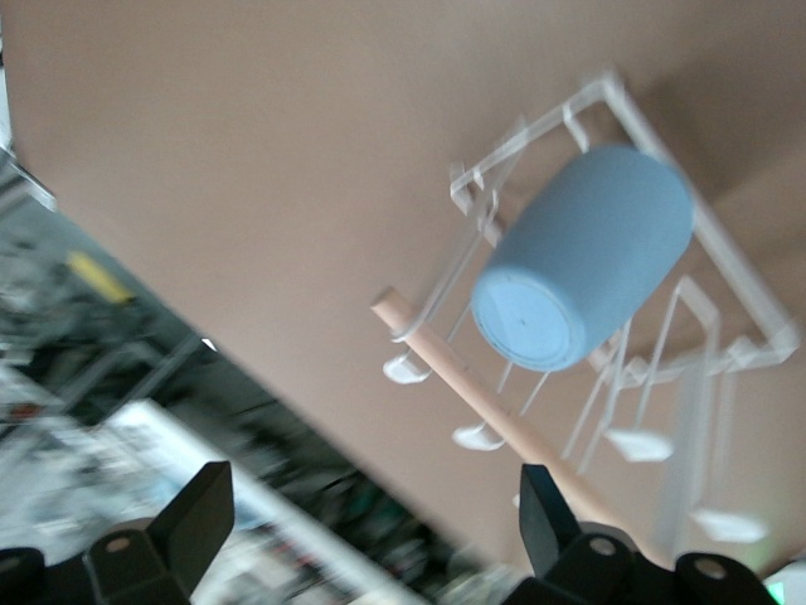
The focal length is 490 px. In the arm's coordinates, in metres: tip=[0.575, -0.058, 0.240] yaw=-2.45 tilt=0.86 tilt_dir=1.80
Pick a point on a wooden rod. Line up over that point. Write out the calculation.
Wooden rod: at (470, 387)
Where the gripper would land: (564, 150)
Offset right in the image ≈ 0.008 m, ignoring height (the point only appears left of the landing spot because of the viewpoint)
Offset up in the image ≈ -0.028 m
Image right, in the arm's axes = (cos(yaw), sin(yaw)) = (cos(-2.45), sin(-2.45)) = (-0.770, -0.638)
Image up, in the arm's axes = (-sin(yaw), cos(yaw)) = (0.638, -0.770)
Move = offset right · image right + offset up · image up = 0.008 · (-0.770, -0.638) + (-0.028) · (0.638, -0.770) = (-0.024, 0.016) m
Goal = tip + move = (0.575, -0.058) + (-0.024, 0.016) = (0.551, -0.042) m
Length of the move = √((-0.024)² + 0.016²) = 0.029 m
Lined up to begin with (within 0.02 m)? 0.029 ≥ 0.02, so no
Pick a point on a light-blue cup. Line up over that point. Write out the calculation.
Light-blue cup: at (581, 257)
Where the gripper would land: (564, 150)
Offset right in the image ≈ 0.035 m
Offset up in the image ≈ 0.041 m, ignoring height (the point only appears below the landing spot because of the viewpoint)
Image right, in the arm's axes = (cos(yaw), sin(yaw)) = (cos(-2.45), sin(-2.45)) = (-0.770, -0.638)
Image up, in the arm's axes = (-sin(yaw), cos(yaw)) = (0.638, -0.770)
Move = offset right · image right + offset up · image up = 0.035 · (-0.770, -0.638) + 0.041 · (0.638, -0.770) = (-0.001, -0.054) m
Goal = tip + move = (0.575, -0.058) + (-0.001, -0.054) = (0.574, -0.112) m
Length of the move = √((-0.001)² + (-0.054)²) = 0.054 m
Lined up to begin with (within 0.02 m)? 0.054 ≥ 0.02, so no
